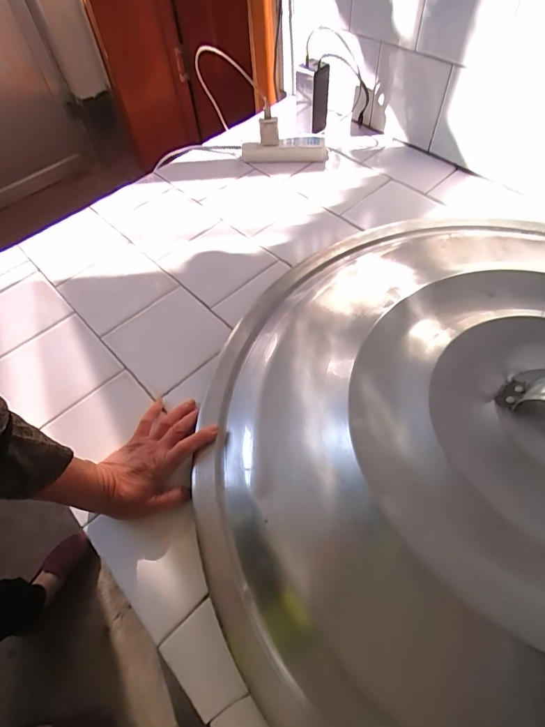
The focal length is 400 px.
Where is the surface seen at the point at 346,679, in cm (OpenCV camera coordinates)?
(6.3, 27.2, 34.8)

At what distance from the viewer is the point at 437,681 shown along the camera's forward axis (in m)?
0.329

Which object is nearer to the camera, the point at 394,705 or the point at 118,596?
the point at 394,705

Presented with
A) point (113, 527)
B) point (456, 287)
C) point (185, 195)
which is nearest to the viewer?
point (113, 527)

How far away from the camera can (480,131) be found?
75.1 cm

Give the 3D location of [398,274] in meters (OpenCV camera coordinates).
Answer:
(0.175, -0.124, 0.562)

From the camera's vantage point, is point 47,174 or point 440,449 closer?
point 440,449

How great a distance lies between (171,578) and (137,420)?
0.651 feet

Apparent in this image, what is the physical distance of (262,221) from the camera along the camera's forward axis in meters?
0.735

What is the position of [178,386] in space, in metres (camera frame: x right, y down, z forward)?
(-0.127, 0.031, 0.547)

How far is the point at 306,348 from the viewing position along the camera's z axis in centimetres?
51.7

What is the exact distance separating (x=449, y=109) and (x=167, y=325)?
647 millimetres

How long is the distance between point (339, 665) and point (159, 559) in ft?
0.674

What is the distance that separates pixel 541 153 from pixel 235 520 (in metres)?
0.811

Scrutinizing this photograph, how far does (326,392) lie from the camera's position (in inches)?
18.09

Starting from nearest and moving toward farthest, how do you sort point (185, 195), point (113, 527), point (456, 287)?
1. point (113, 527)
2. point (456, 287)
3. point (185, 195)

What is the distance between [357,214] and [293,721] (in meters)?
0.745

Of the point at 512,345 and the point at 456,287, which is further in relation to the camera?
the point at 456,287

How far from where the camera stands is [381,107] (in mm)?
895

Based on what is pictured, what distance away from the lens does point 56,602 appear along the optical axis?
3.046 feet

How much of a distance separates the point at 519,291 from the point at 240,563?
1.523ft

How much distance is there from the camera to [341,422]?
1.429 ft

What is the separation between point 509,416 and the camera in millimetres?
430
